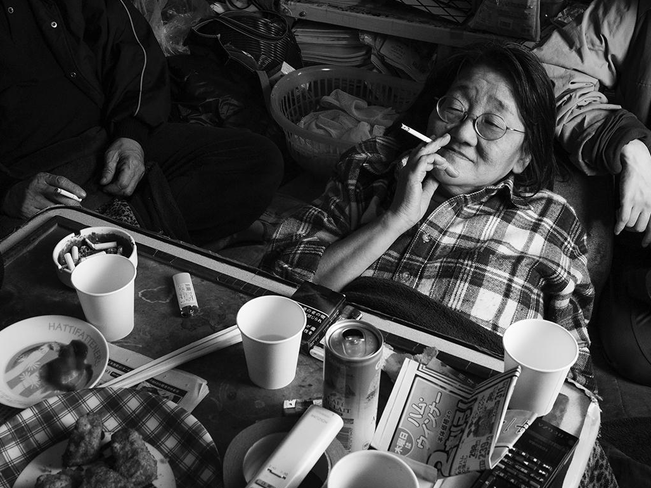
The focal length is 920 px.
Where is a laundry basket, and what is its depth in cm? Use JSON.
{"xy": [309, 97], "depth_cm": 217.1}
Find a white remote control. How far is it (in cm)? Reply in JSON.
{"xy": [272, 487], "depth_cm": 77.6}
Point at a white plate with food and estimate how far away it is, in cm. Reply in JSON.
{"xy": [59, 428], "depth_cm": 87.0}
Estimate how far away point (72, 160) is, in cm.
165.5
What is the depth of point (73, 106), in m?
1.698
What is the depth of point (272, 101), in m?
2.032
